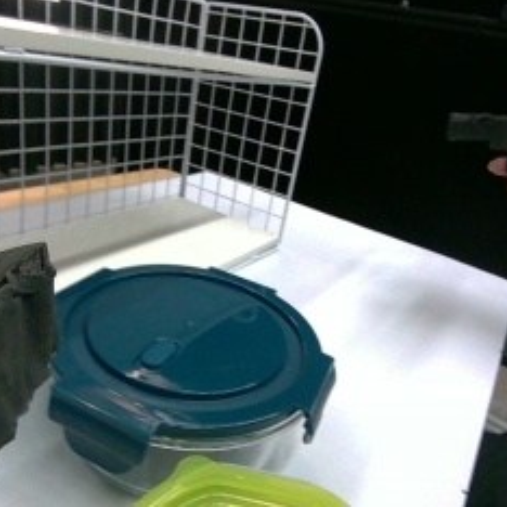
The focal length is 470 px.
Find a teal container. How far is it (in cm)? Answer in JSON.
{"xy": [185, 349], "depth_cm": 23.7}
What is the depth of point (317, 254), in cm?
56.3
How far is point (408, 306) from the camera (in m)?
0.481
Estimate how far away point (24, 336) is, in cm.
7.9
